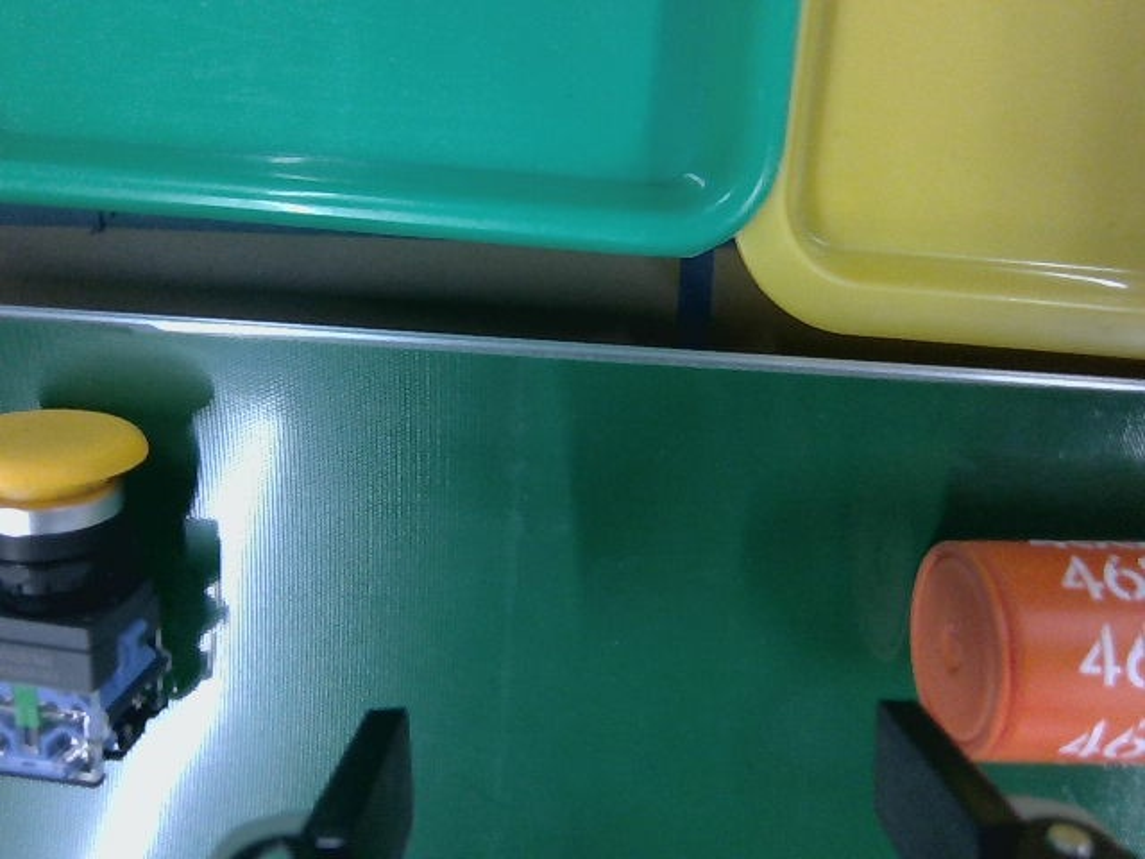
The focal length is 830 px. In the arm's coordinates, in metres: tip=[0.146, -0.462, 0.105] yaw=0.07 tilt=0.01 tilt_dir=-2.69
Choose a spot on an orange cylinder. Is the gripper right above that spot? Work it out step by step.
Orange cylinder: at (1038, 654)
Spot straight below the gripper: (627, 648)
Gap right in the image ≈ 0.081 m
Gap up in the image ≈ 0.010 m
Image right, in the arm's axes = (cos(yaw), sin(yaw)) = (cos(0.07), sin(0.07)) = (0.998, 0.070)
Image up, in the arm's axes = (-sin(yaw), cos(yaw)) = (-0.070, 0.998)
Move = gap right × image right + gap up × image up = 0.081 × (0.998, 0.070) + 0.010 × (-0.070, 0.998) = (0.080, 0.016) m
New position = tip + move = (0.146, -0.462) + (0.080, 0.016) = (0.226, -0.446) m
Length of the move = √(0.080² + 0.016²) = 0.082 m
Lined up (within 0.02 m)? 0.082 ≥ 0.02, so no
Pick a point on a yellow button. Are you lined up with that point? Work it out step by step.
Yellow button: at (63, 555)
Spot straight below the gripper: (627, 648)
Gap right in the image ≈ -0.120 m
Gap up in the image ≈ 0.032 m
Image right, in the arm's axes = (cos(yaw), sin(yaw)) = (cos(0.07), sin(0.07)) = (0.998, 0.070)
Image up, in the arm's axes = (-sin(yaw), cos(yaw)) = (-0.070, 0.998)
Move = gap right × image right + gap up × image up = -0.120 × (0.998, 0.070) + 0.032 × (-0.070, 0.998) = (-0.122, 0.024) m
New position = tip + move = (0.146, -0.462) + (-0.122, 0.024) = (0.024, -0.438) m
Length of the move = √((-0.122)² + 0.024²) = 0.124 m
Lined up (within 0.02 m)? 0.124 ≥ 0.02, so no
